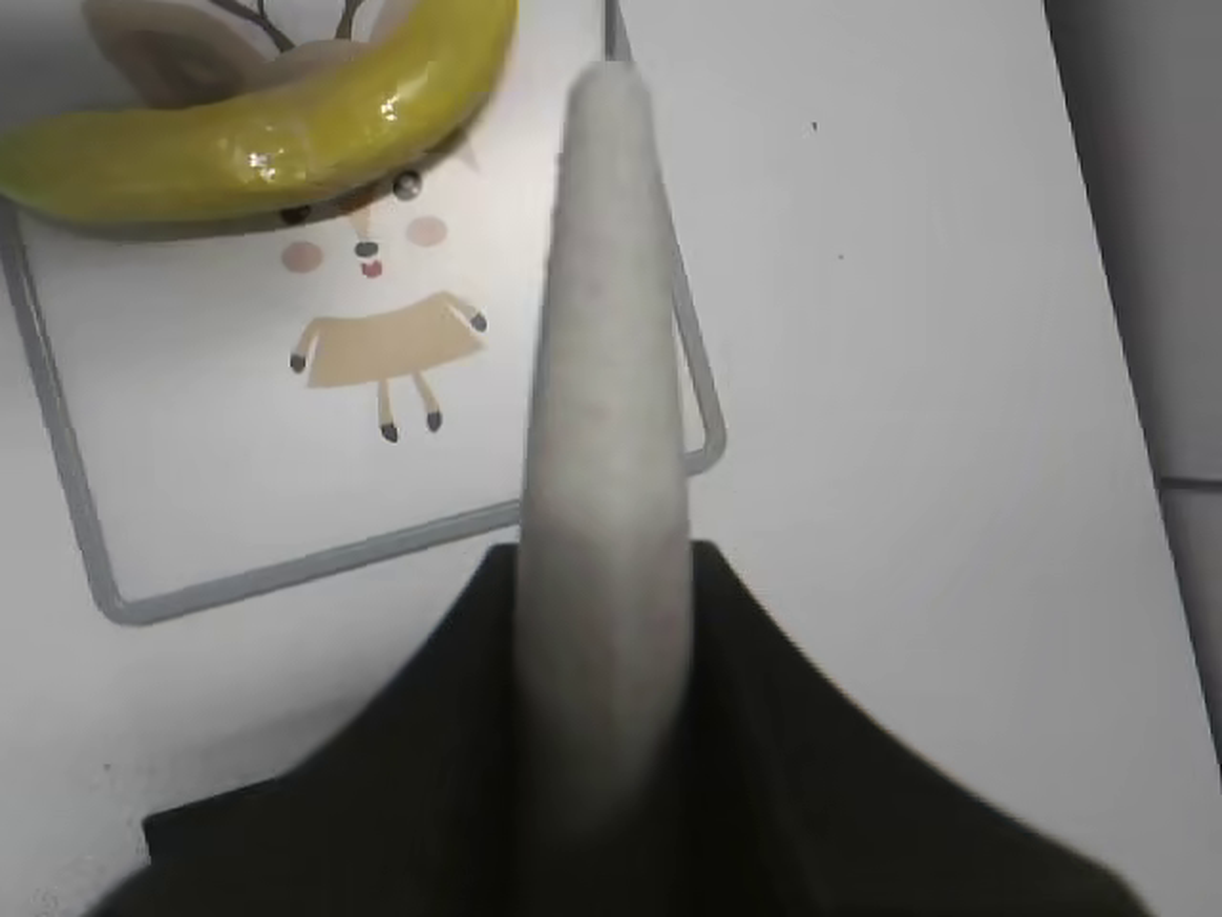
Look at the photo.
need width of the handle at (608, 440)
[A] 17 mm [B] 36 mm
[A] 17 mm
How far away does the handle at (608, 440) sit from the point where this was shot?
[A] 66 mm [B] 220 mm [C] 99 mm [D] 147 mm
[C] 99 mm
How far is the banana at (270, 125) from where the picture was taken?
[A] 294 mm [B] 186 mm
[A] 294 mm
